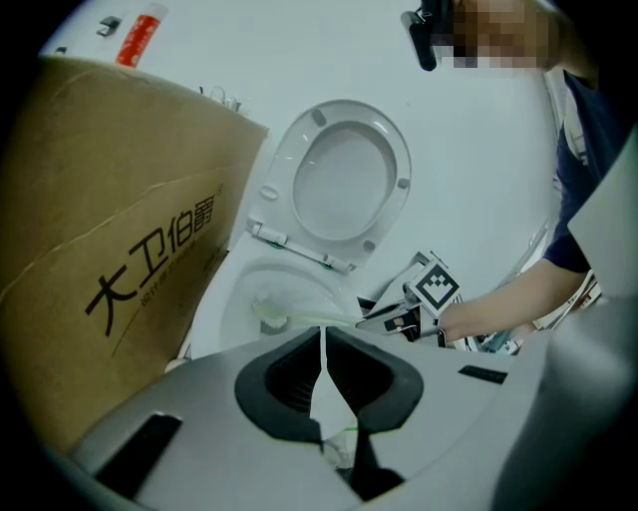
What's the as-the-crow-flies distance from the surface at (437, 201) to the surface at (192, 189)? approx. 0.937 m
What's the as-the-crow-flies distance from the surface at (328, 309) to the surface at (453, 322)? approx. 0.318 m
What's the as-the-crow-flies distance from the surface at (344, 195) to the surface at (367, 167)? approx. 0.093 m
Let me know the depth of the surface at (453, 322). approx. 0.184 m
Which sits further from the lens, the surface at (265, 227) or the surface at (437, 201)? the surface at (437, 201)
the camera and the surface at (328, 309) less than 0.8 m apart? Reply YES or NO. YES
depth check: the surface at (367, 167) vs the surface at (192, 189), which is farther the surface at (367, 167)
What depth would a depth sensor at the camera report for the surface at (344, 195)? approx. 0.364 m
